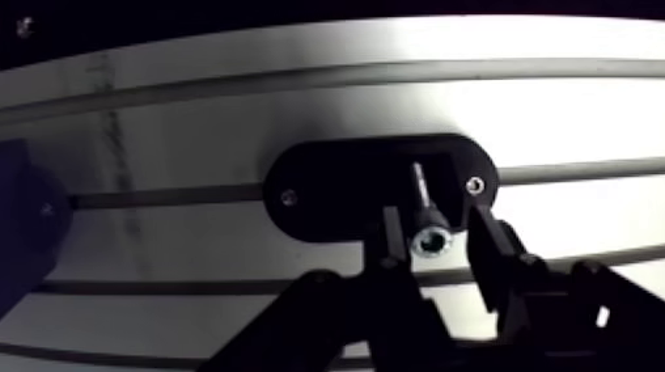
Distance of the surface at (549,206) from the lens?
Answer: Roughly 9.0 in.
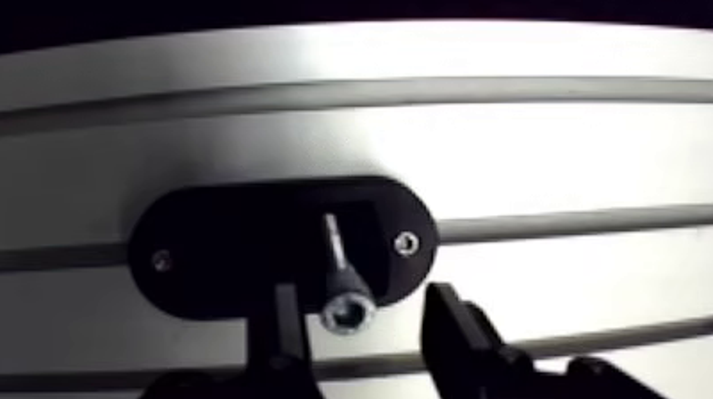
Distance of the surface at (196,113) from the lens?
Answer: Roughly 8.9 in.
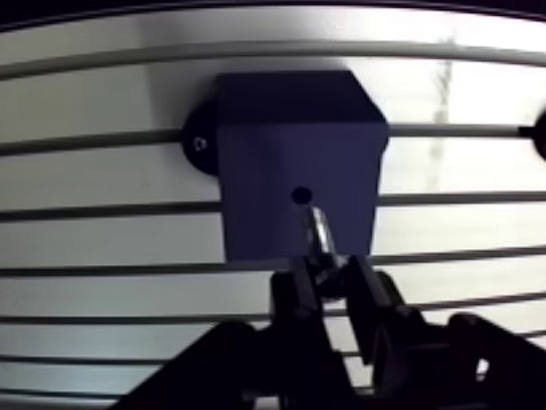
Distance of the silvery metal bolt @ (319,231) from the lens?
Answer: Roughly 7.7 in.
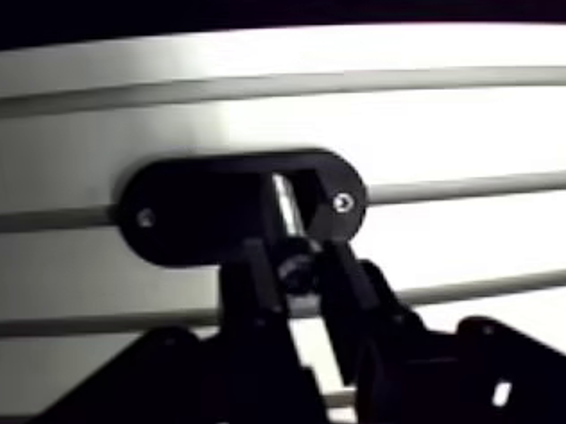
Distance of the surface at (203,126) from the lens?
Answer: Roughly 11.1 in.
